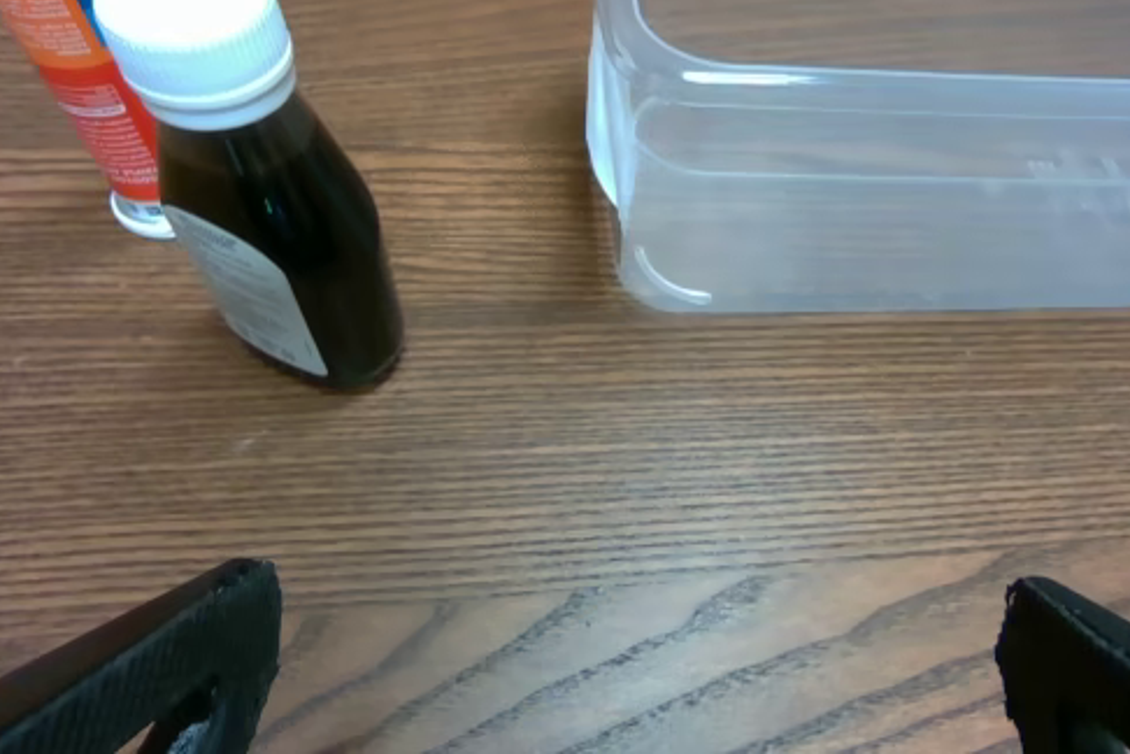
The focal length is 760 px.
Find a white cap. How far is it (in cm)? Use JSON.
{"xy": [187, 12], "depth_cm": 12.8}
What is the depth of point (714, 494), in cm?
20.9
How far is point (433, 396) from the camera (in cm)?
21.6
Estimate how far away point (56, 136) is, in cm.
25.5
